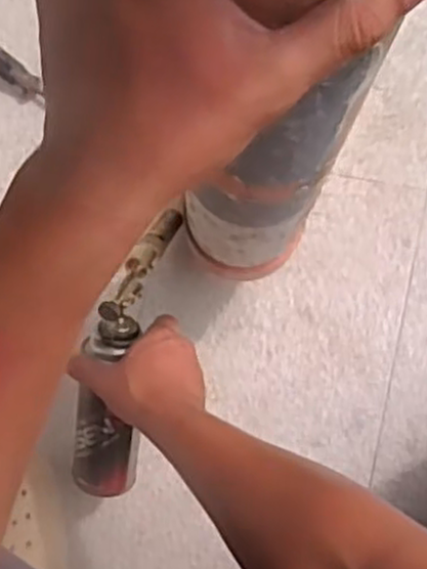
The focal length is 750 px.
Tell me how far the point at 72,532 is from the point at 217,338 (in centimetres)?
27.9

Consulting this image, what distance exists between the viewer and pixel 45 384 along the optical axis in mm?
299

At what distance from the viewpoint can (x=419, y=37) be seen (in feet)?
3.108

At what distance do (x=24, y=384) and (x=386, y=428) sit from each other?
2.024 ft

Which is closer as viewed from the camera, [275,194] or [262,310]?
[275,194]

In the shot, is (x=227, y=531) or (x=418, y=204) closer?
(x=227, y=531)

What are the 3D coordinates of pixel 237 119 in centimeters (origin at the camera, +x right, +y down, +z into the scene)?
(0.8, -6.0, 28.2)

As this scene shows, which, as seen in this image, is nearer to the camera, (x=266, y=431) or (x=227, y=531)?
(x=227, y=531)

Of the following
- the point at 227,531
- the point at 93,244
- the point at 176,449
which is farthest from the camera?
the point at 176,449

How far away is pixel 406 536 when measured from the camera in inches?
13.90

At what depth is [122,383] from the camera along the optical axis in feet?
1.965

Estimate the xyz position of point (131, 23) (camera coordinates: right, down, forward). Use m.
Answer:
(-0.028, -0.089, 0.266)

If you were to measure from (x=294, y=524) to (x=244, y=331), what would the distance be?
0.461 meters

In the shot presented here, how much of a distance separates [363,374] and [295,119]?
514 millimetres

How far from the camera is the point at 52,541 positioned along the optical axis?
0.776 meters

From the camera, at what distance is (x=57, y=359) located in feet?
0.980

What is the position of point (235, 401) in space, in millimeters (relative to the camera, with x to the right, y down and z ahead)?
(25, 137, 853)

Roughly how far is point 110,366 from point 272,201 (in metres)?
0.213

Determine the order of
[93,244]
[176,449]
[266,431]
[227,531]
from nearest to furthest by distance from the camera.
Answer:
[93,244] → [227,531] → [176,449] → [266,431]

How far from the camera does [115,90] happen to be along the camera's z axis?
0.271 meters

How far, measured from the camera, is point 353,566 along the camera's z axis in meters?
0.366

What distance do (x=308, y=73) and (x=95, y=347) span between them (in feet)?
1.444

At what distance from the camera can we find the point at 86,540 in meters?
0.817
